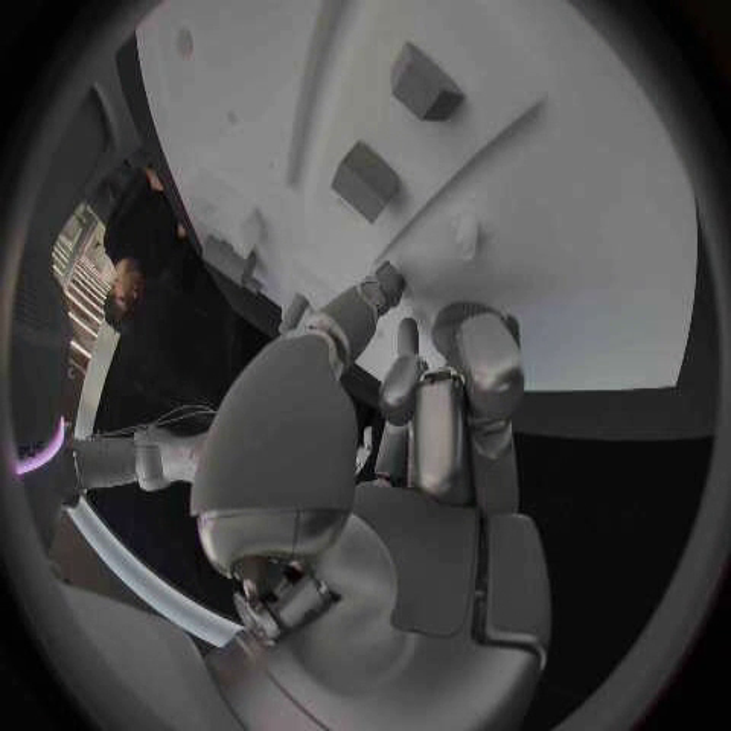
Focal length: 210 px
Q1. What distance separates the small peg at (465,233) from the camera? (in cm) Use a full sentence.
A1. The small peg at (465,233) lies at roughly 7.5 cm from the camera.

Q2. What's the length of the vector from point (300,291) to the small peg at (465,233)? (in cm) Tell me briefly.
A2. Point (300,291) and the small peg at (465,233) are 16.0 cm apart.

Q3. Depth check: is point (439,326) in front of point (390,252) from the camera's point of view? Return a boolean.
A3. False

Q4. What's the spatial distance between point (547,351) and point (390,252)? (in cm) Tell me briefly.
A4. The straight-line distance between point (547,351) and point (390,252) is 11.9 cm.

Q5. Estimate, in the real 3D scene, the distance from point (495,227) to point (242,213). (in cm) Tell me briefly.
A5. The straight-line distance between point (495,227) and point (242,213) is 17.2 cm.

